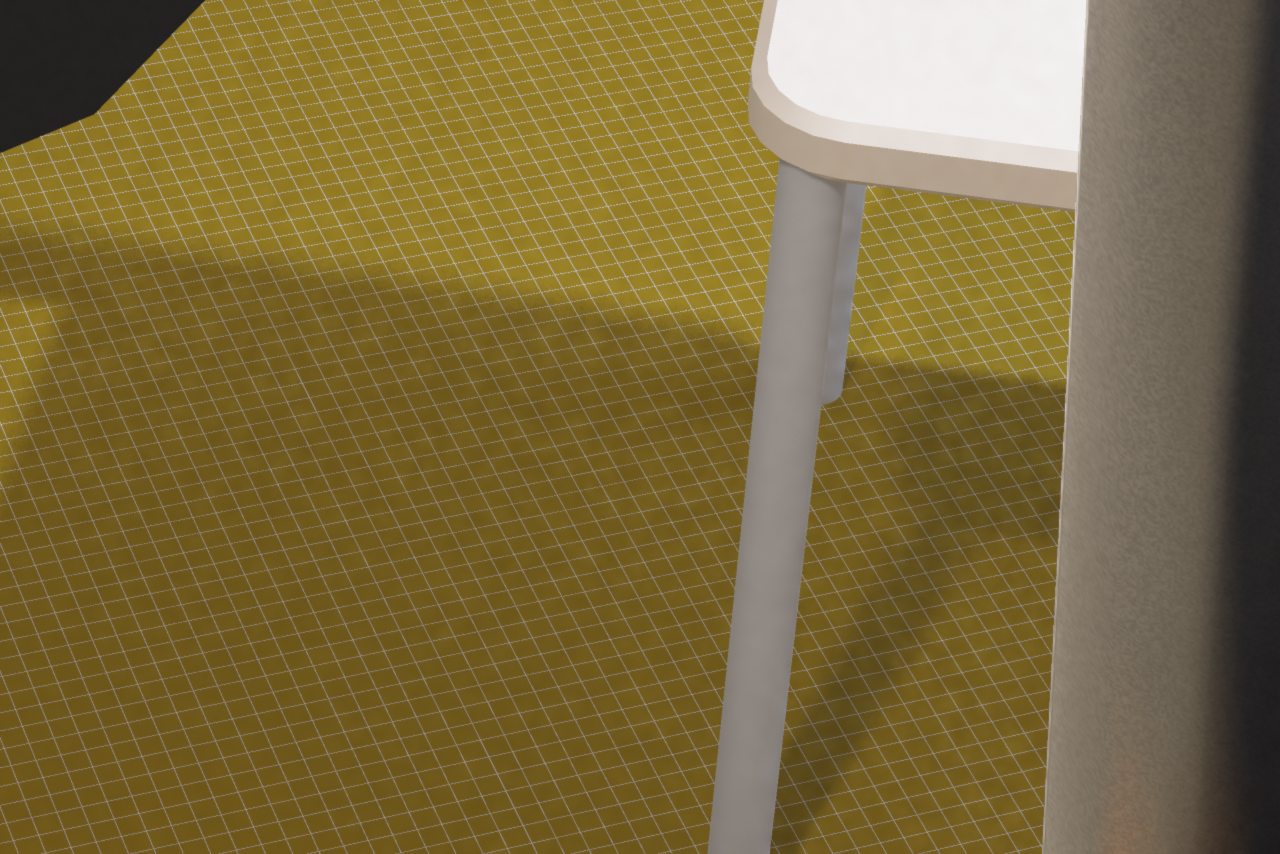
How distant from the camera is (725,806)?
7.133 feet

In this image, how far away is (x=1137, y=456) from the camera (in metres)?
0.66

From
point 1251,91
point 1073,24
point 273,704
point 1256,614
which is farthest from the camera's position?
point 273,704

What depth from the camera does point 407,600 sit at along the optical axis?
2377mm

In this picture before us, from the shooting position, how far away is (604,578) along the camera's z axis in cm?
239.8

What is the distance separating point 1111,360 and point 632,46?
2.09 metres

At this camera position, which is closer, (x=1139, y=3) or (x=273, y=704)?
(x=1139, y=3)

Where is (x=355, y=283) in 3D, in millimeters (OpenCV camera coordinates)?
(-149, -75, 2563)

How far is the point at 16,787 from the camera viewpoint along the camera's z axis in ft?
7.42

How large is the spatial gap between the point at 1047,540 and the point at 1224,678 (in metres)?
1.77

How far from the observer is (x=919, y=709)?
2341 millimetres

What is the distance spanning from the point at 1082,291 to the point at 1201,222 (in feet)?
0.12

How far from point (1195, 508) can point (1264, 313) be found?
38 millimetres

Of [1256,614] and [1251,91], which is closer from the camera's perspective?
[1251,91]

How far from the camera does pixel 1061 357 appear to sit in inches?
100.53

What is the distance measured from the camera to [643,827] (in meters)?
2.27

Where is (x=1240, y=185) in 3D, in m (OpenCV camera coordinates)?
(0.077, -0.031, 0.622)

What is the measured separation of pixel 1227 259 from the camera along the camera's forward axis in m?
0.63

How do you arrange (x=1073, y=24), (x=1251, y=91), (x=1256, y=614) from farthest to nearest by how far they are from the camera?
(x=1073, y=24), (x=1256, y=614), (x=1251, y=91)

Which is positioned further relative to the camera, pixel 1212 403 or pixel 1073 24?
pixel 1073 24

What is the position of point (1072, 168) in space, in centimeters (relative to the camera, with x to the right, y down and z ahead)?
(17.0, -10.2, 191.8)

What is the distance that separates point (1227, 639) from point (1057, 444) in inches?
72.12

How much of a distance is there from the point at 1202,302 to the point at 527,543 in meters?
1.78
